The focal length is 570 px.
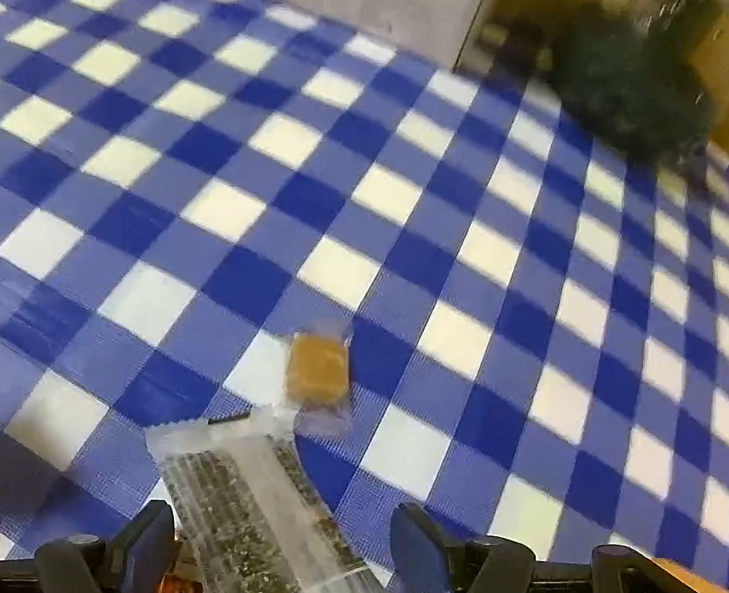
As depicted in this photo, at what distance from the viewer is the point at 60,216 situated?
21.4 cm

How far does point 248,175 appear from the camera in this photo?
0.254 metres

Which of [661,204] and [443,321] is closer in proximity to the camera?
[443,321]

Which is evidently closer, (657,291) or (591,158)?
(657,291)

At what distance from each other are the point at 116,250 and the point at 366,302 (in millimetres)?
102

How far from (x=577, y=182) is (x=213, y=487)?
11.01 inches

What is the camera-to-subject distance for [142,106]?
26.2cm

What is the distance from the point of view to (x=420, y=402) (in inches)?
8.53

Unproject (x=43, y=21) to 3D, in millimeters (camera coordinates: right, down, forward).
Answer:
(-181, -172, 281)

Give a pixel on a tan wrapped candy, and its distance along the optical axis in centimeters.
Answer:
(318, 370), 20.0 centimeters

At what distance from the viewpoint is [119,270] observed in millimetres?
208

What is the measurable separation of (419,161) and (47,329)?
19.5cm

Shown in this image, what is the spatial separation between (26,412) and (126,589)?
0.115 meters

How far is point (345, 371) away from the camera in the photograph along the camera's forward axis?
0.201 meters

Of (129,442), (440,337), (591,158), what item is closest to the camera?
(129,442)

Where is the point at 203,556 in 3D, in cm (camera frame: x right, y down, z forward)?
(-4.1, 6.7, 13.6)

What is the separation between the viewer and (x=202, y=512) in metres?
0.144

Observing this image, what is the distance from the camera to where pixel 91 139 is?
241mm
